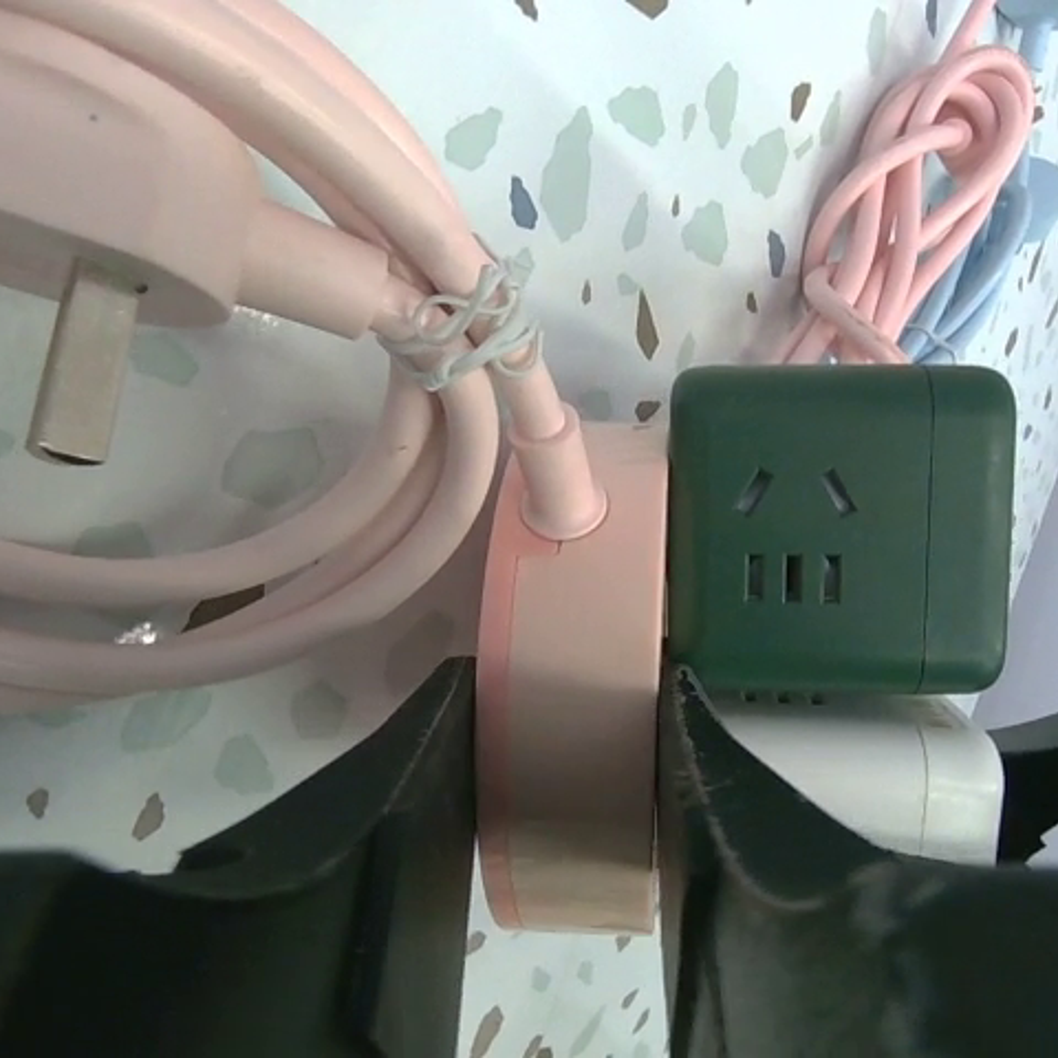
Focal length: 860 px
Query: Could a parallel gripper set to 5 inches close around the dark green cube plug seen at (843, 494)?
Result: Yes.
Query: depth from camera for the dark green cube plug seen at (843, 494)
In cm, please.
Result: Around 14.2 centimetres.
